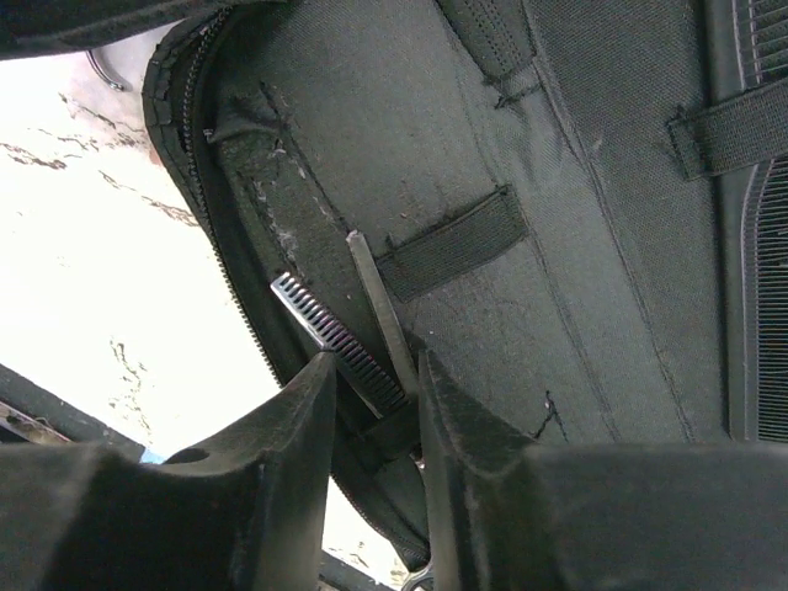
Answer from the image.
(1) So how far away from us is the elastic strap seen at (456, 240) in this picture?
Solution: approximately 14.2 cm
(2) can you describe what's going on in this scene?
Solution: a dark two-fingered gripper is reaching into an open black fabric case with a zipper and straps inside. a couple of slim tools, one with a ridged metal edge, are tucked into the case. the case is lying on a pale surface with dark, marble-like veins.
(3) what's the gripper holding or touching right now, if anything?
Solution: it looks like its fingertips are around or right next to the slim tools tucked in the black case, though it's hard to tell if it's actually gripping them.
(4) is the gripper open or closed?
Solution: it's partly open, with a gap between the two fingers.
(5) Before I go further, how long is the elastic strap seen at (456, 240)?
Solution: approximately 4.5 cm
